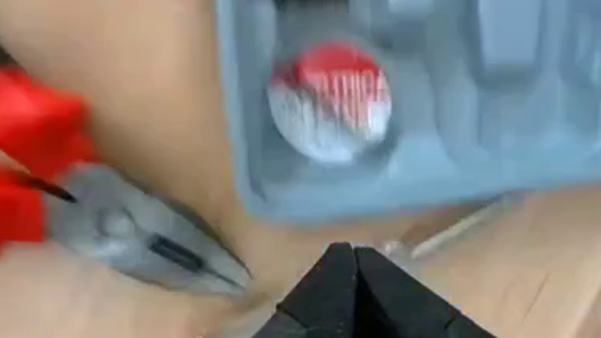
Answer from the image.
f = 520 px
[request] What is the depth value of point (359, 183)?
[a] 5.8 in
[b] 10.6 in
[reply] a
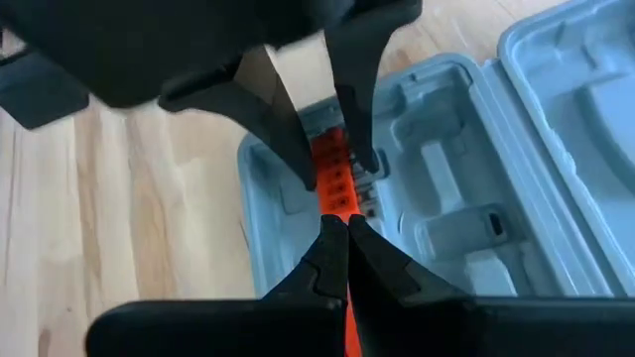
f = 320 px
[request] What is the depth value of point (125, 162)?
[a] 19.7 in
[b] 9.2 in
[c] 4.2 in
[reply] b
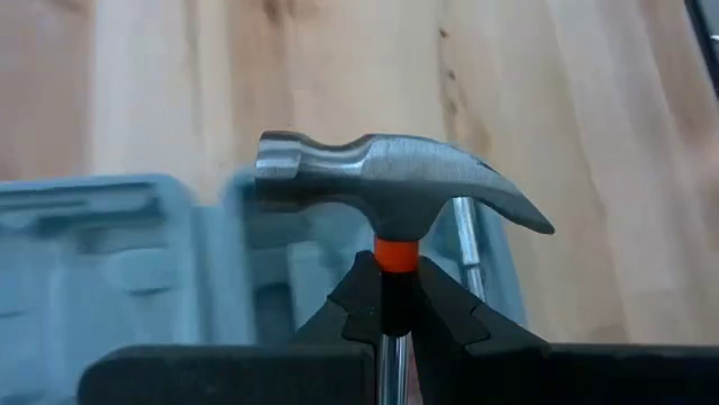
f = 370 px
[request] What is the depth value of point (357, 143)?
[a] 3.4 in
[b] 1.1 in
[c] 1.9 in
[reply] a
